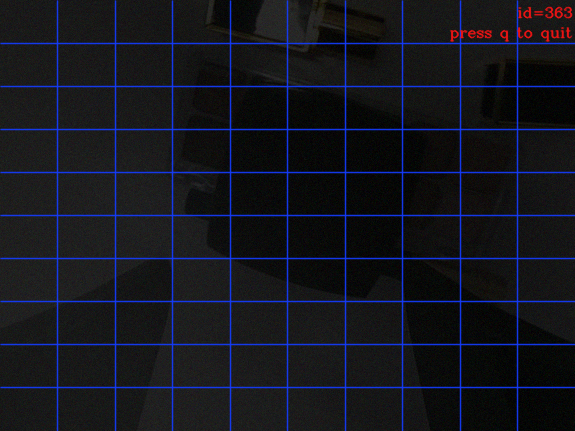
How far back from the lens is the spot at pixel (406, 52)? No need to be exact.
Roughly 0.18 metres.

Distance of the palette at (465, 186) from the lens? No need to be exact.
Roughly 0.18 metres.

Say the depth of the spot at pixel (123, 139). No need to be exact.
Roughly 0.20 metres.

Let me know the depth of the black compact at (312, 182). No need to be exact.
Roughly 0.16 metres.

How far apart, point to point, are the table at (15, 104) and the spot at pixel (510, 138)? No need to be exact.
Roughly 0.20 metres.

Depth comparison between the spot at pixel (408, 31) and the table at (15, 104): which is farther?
The table at (15, 104).

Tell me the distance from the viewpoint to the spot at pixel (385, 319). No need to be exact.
Roughly 0.20 metres.

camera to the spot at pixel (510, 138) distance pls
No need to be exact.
Roughly 0.18 metres.

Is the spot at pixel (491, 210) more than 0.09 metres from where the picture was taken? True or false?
True.

